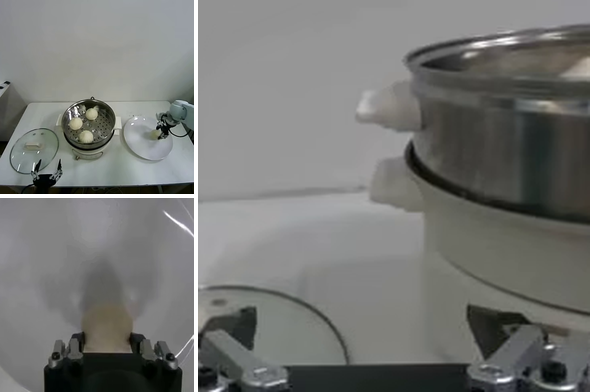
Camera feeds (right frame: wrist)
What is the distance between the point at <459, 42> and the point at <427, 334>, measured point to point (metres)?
Just about 0.253 metres.

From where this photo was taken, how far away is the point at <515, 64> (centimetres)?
It's about 49.2 centimetres away.

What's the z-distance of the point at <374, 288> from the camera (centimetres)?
Roughly 52.0 centimetres.

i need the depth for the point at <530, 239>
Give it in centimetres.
Estimated at 30.7 centimetres.

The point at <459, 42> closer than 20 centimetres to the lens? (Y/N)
N

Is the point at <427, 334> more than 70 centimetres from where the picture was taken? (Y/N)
N

